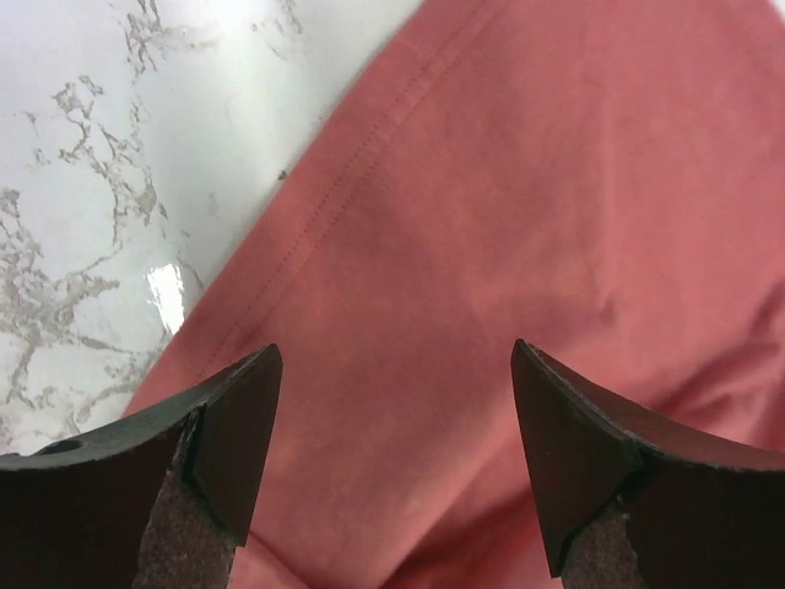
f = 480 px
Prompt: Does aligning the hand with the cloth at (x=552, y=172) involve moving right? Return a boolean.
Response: True

